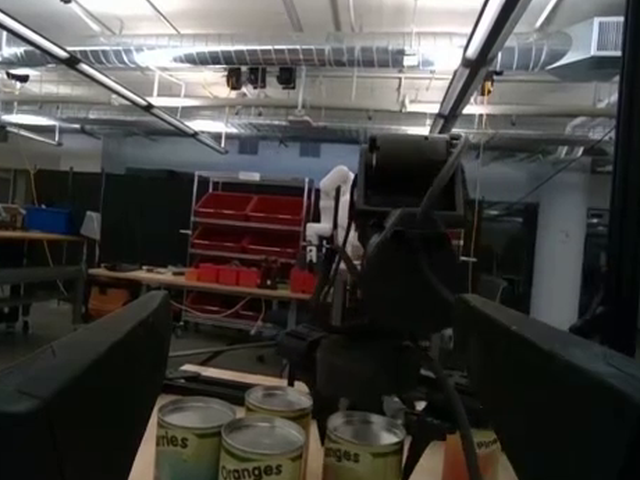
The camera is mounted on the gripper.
How much does the wrist need to advance for the fingertips to be even with the can at 365,436, in cm? Round it. Answer: 16 cm
how far should the hand go to the side and up or down to be in front of the can at 365,436
Give it in cm. Round it. Answer: 5 cm to the right, then 19 cm down
